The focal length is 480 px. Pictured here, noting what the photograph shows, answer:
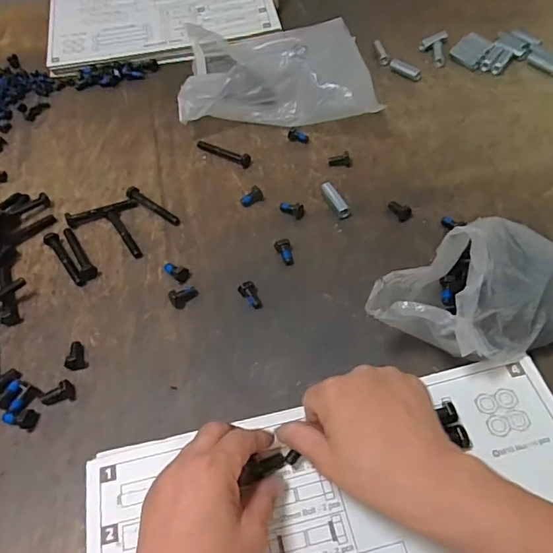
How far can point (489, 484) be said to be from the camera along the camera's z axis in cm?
26.8

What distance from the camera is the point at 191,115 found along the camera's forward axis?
637 mm

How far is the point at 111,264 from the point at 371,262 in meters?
0.28

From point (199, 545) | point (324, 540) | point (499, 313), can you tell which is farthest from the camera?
point (499, 313)

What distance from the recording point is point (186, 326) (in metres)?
0.48

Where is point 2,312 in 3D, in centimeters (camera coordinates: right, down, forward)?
(-28.2, 3.7, 49.9)

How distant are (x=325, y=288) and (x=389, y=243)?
92 millimetres

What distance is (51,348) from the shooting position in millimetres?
472

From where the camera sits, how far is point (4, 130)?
71.0 cm

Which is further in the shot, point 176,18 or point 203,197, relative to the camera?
point 176,18

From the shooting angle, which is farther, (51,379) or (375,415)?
(51,379)

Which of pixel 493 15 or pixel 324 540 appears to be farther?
pixel 493 15

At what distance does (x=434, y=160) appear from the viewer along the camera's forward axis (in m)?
0.60

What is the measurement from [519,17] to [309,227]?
581 mm

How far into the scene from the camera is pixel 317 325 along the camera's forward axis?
0.46m

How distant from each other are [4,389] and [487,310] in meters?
0.42

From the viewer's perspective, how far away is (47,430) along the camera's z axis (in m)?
0.42

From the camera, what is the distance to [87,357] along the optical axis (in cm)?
46.1

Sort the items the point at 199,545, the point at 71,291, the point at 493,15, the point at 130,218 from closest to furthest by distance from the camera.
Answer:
the point at 199,545, the point at 71,291, the point at 130,218, the point at 493,15

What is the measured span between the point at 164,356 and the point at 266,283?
126mm

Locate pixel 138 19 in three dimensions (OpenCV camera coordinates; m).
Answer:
(-0.240, -0.447, 0.842)

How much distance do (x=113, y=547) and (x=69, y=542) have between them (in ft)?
0.14

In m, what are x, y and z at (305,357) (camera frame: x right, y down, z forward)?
(0.026, 0.073, 0.440)
